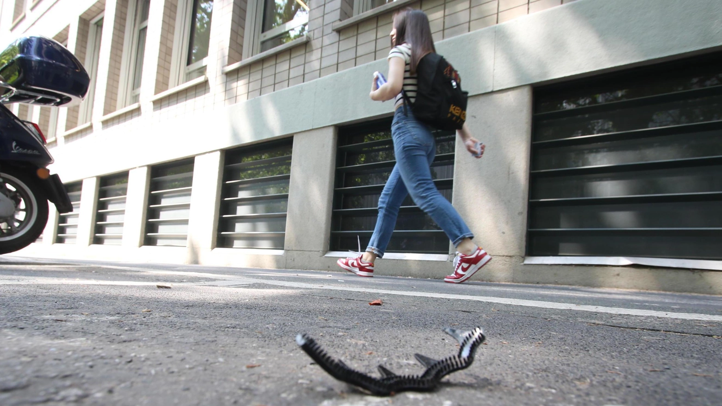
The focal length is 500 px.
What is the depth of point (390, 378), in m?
0.780
